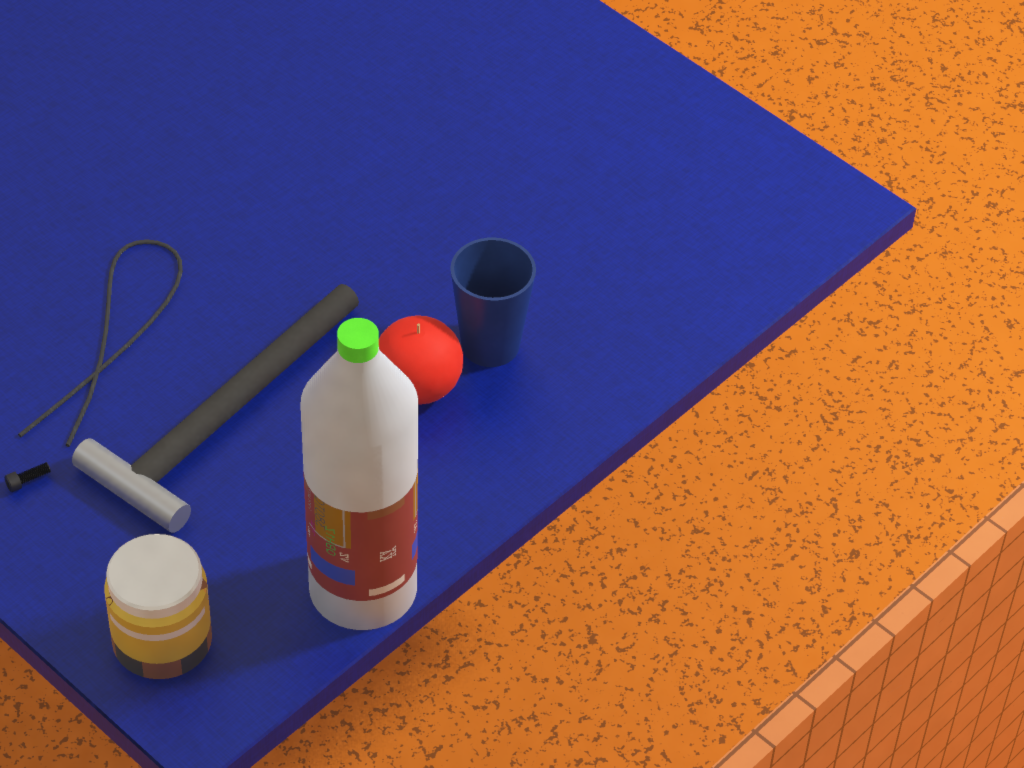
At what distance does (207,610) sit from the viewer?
83.02 inches

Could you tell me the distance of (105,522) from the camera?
2227mm

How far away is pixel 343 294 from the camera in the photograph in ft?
7.761

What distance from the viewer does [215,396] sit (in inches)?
90.01

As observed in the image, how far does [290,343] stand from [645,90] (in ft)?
1.563

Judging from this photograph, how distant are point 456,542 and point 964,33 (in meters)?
1.644

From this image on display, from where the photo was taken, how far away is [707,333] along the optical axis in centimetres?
238.2

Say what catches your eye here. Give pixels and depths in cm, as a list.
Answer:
- jar (158, 606): 205.6 cm
- bolt (25, 476): 224.2 cm

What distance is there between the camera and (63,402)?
2306 millimetres

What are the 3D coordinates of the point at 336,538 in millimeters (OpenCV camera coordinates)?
(-135, 119, 2078)

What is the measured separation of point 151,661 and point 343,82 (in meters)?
0.702

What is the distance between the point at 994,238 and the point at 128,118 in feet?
4.179

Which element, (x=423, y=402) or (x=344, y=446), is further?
(x=423, y=402)

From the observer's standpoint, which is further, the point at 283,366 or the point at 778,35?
the point at 778,35

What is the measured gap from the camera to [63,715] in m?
2.869

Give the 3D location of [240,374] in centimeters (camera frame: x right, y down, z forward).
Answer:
(-23.2, -0.8, 230.3)

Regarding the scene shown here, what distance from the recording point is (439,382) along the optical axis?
2279 mm

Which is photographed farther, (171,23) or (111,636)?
(171,23)
